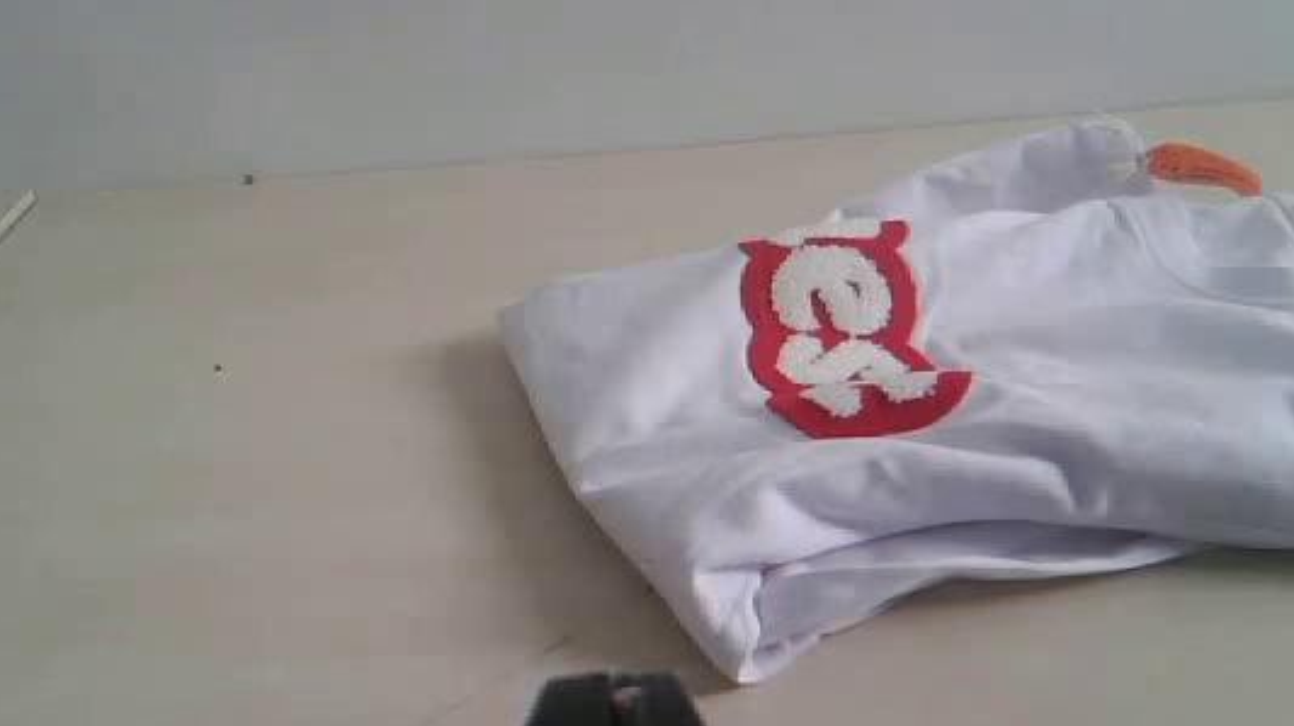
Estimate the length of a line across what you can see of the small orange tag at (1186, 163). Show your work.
Real size ~ 4.9 cm
Endpoints: (1146, 156), (1261, 178)
Size in the image = sqrt((1261 - 1146)**2 + (178 - 156)**2) = 117 px
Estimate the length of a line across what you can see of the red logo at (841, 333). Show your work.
Real size ~ 6.8 cm
Endpoints: (749, 353), (915, 317)
Size in the image = sqrt((915 - 749)**2 + (353 - 317)**2) = 170 px
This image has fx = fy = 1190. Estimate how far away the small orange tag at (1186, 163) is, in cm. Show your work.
Distance from the camera = focal length * real size / size in the image = 1190 * 4.9 / 117 = 49.8 cm
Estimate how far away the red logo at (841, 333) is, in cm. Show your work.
Distance from the camera = focal length * real size / size in the image = 1190 * 6.8 / 170 = 47.6 cm
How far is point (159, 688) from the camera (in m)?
0.365
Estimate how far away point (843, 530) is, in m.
0.368
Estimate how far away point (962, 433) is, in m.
0.377
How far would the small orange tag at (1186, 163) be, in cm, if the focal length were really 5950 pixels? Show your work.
Distance from the camera = focal length * real size / size in the image = 5950 * 4.9 / 117 = 249.2 cm
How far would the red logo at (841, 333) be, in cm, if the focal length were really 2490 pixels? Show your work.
Distance from the camera = focal length * real size / size in the image = 2490 * 6.8 / 170 = 99.6 cm
